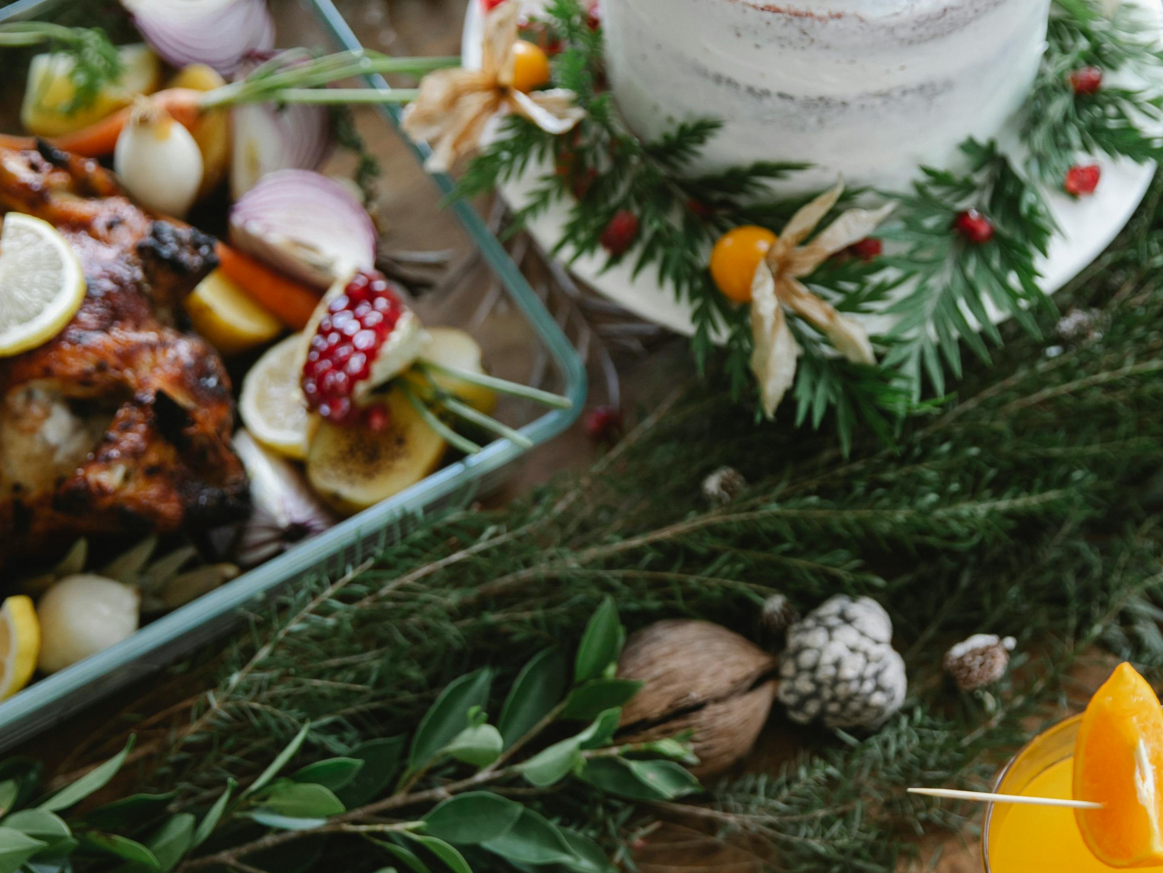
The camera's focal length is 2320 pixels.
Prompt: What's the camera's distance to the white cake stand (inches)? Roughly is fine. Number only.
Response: 34

